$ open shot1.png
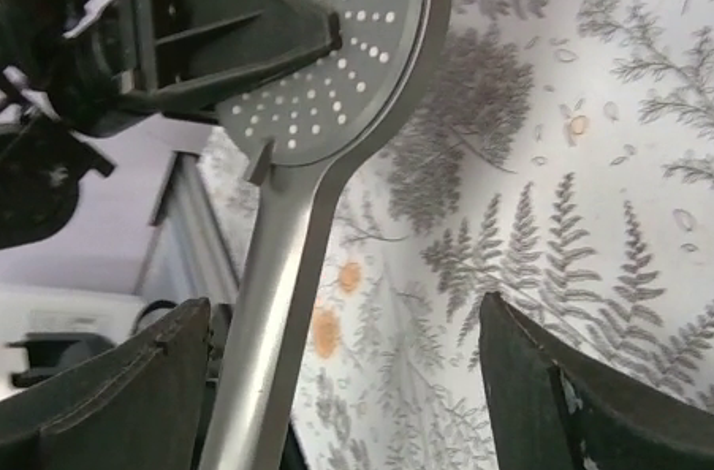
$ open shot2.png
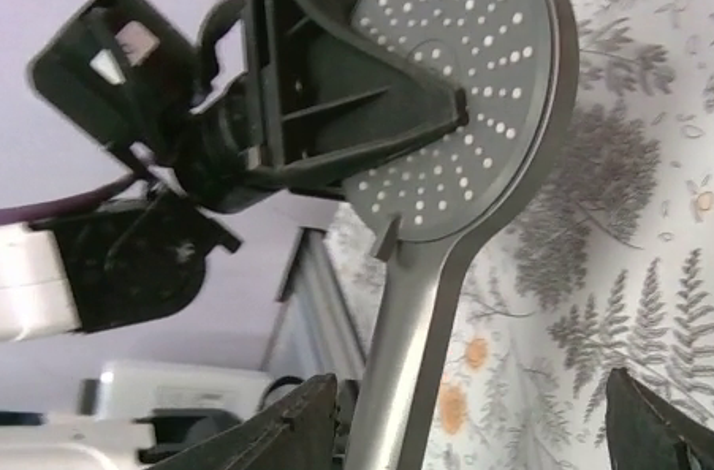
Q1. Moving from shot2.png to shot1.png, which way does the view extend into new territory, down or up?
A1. Down

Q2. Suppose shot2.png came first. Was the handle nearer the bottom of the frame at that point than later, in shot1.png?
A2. Yes

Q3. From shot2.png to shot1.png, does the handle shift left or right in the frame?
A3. Left

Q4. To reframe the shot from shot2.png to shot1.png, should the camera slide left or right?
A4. Right

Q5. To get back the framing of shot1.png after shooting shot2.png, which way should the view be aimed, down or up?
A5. Down

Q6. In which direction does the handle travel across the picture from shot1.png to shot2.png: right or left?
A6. Right

